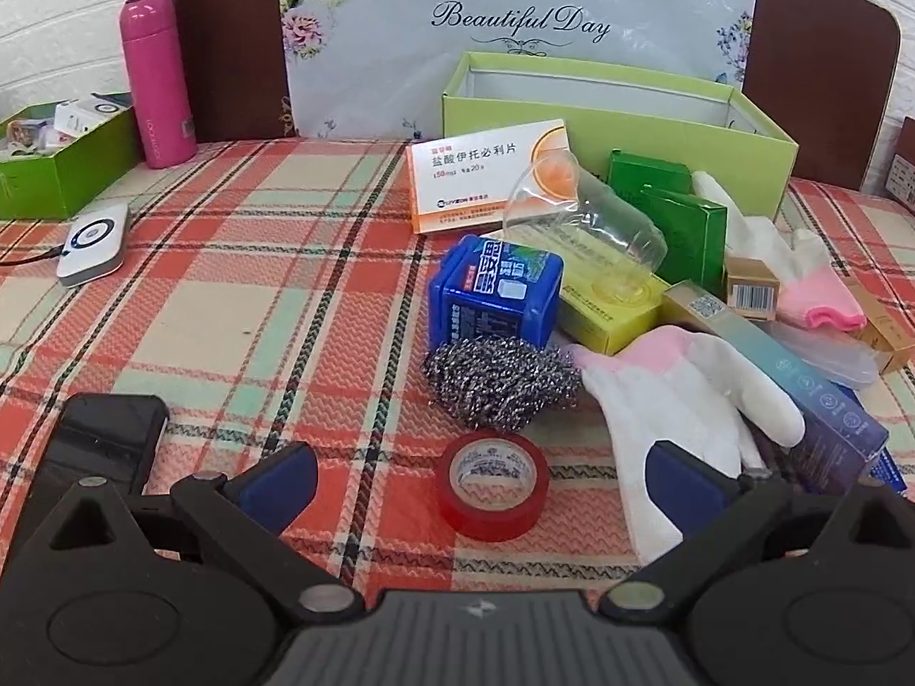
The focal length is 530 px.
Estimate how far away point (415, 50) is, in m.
0.47
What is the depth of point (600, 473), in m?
0.23
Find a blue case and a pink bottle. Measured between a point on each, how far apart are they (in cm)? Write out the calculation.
Blue case: at (489, 287), depth ~ 24.6 cm
Pink bottle: at (148, 29), depth ~ 38.6 cm
Difference in the image plane ~ 43.1 cm
Depth difference = 38.6 - 24.6 = 14.0 cm
Distance = sqrt(difference in the image plane**2 + depth difference**2) = sqrt(43.1**2 + 14.0**2) = 45.3 cm
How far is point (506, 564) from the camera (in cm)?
19.1
